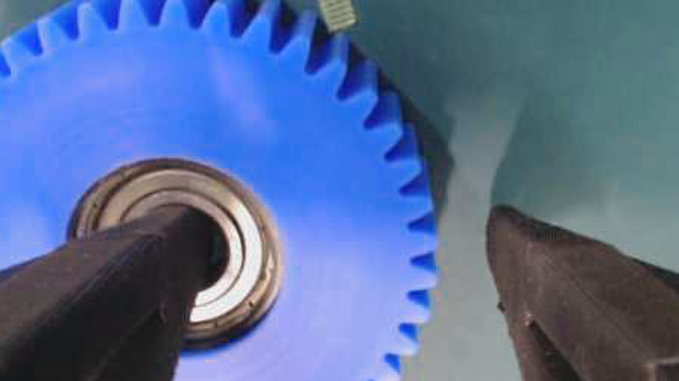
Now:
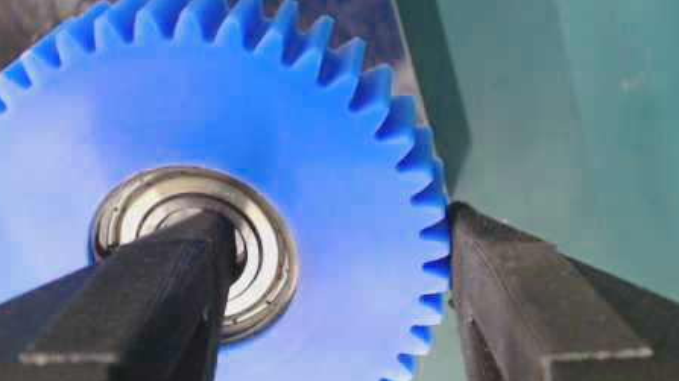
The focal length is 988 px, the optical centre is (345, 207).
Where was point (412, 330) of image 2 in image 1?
moved
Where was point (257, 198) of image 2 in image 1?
moved
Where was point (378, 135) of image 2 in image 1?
moved
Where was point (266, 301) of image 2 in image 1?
moved
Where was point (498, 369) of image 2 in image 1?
on the gripper
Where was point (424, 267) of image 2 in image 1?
moved
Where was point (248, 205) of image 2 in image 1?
moved
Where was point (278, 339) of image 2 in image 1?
moved
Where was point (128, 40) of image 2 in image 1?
moved
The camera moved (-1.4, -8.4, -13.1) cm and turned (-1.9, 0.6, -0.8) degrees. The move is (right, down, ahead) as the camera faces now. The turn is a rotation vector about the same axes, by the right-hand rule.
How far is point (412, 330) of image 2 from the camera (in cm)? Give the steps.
Same point in image 1: it moved, so can't triangulate
Depth ≈ 16.1 cm
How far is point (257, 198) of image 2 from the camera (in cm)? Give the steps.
Same point in image 1: it moved, so can't triangulate
Depth ≈ 15.3 cm
